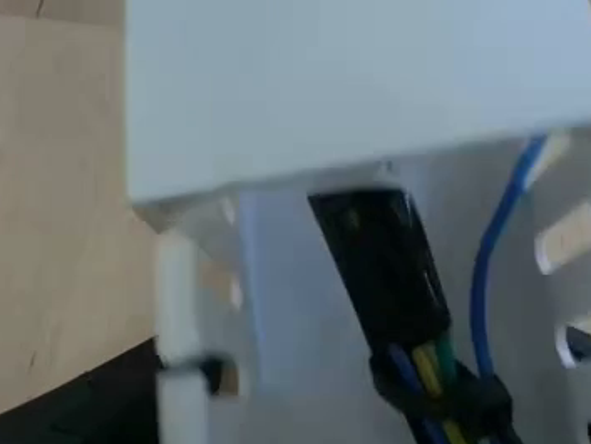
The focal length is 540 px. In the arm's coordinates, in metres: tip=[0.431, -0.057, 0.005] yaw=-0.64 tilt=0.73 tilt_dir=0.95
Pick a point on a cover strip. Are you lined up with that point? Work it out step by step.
Cover strip: pixel (354, 56)
Going straight down, the gripper lands at: (374, 341)
Offset right in the image ≈ -0.005 m
Offset up in the image ≈ 0.023 m
Image right, in the arm's axes = (cos(yaw), sin(yaw)) = (cos(-0.64), sin(-0.64)) = (0.802, -0.597)
Image up, in the arm's axes = (-sin(yaw), cos(yaw)) = (0.597, 0.802)
Move = offset right · image right + offset up · image up = -0.005 · (0.802, -0.597) + 0.023 · (0.597, 0.802) = (0.010, 0.021) m
Target = tip + move = (0.431, -0.057) + (0.010, 0.021) = (0.441, -0.036) m
Distance to move = √(0.010² + 0.021²) = 0.023 m
Lined up (within 0.02 m)? 0.023 ≥ 0.02, so no
